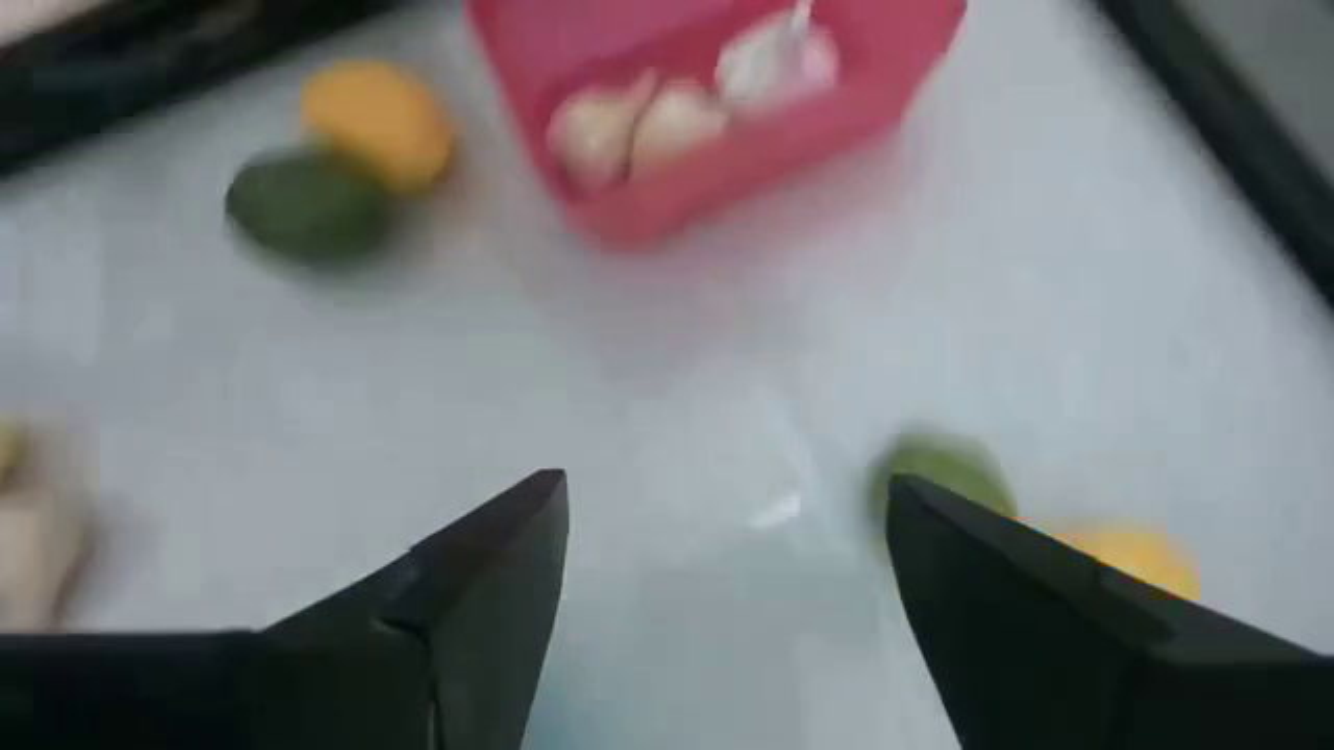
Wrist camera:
Can you estimate how wide the yellow fruit at 372,113 actually is? No need to be exact.
~4 cm.
Depth-wise, which is further back, the beige garlic bulb at 590,132 or the bright pink basket?
The bright pink basket.
What depth would a depth sensor at the camera report for the yellow fruit at 372,113? No need to be exact.
~30 cm.
Camera distance of the green fruit at 307,205? No need to be exact.
~30 cm.
